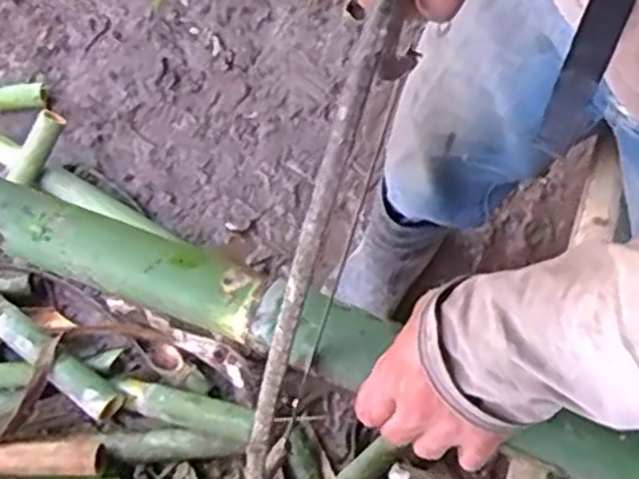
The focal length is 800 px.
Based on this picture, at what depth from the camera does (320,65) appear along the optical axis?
1335 millimetres

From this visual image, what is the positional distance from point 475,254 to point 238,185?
1.265ft

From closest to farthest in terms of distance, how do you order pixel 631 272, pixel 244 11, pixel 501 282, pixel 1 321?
1. pixel 631 272
2. pixel 501 282
3. pixel 1 321
4. pixel 244 11

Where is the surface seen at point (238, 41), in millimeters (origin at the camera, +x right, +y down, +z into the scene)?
(-136, -334, 1359)

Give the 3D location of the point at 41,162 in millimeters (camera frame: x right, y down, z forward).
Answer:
(-407, -112, 1192)

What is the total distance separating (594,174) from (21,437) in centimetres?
78.8

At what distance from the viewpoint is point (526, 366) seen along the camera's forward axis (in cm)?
42.2

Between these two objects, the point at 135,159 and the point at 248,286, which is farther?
the point at 135,159

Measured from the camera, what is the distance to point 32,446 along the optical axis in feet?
3.40

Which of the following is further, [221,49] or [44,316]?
[221,49]

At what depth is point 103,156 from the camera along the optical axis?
4.185ft

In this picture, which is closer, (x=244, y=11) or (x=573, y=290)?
(x=573, y=290)

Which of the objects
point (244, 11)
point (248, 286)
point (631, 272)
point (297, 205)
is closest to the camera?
point (631, 272)

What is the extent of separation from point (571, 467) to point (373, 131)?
87.0 cm

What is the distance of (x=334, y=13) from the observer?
135.5 centimetres

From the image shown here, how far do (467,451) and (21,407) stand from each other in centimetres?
73.1

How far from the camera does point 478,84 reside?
24.47 inches

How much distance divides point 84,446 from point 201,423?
15.1 cm

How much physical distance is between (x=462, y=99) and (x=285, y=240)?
62.2 centimetres

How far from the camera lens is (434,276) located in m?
1.23

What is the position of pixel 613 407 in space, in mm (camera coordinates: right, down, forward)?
(150, 86, 404)

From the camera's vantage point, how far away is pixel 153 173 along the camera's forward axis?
4.180 feet

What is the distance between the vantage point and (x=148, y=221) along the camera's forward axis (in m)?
1.23
